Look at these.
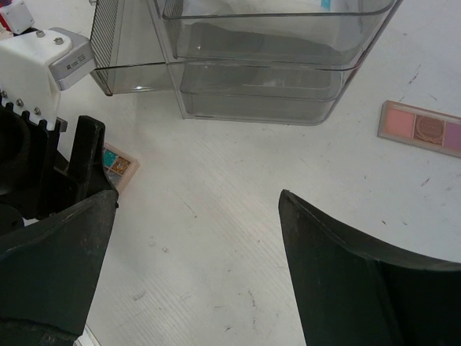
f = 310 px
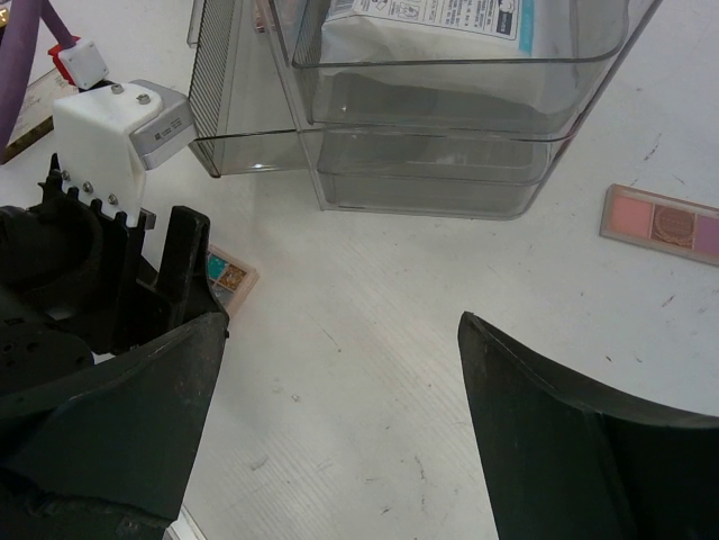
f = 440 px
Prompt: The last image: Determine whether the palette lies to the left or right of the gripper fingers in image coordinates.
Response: Right.

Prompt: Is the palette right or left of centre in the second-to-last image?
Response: Right.

